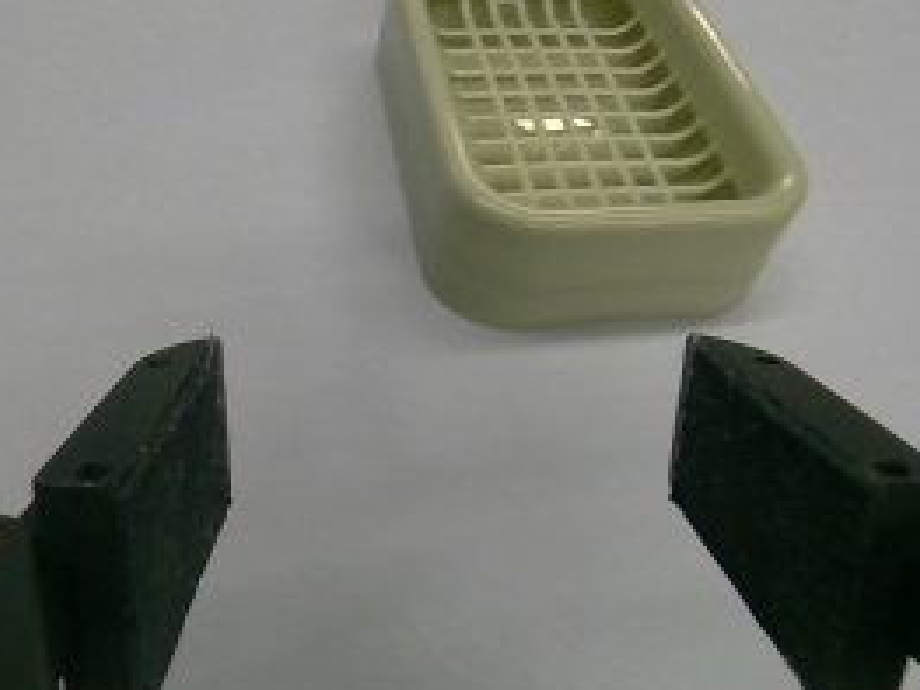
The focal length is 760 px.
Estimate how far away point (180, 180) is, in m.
0.203
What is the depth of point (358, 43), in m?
0.244
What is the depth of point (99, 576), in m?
0.068
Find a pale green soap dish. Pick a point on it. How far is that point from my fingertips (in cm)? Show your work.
Where the fingertips would meet: pixel (439, 397), depth ≈ 11.4 cm
Pale green soap dish: pixel (603, 173), depth ≈ 19.3 cm
Ahead = object depth - fingertip depth = 19.3 - 11.4 = 7.9 cm
Right of the fingertips ≈ 4.9 cm
Down from the fingertips ≈ -5.2 cm
Distance = √(ahead² + right² + down²) = √(7.9² + 4.9² + (-5.2)²) = 10.7 cm
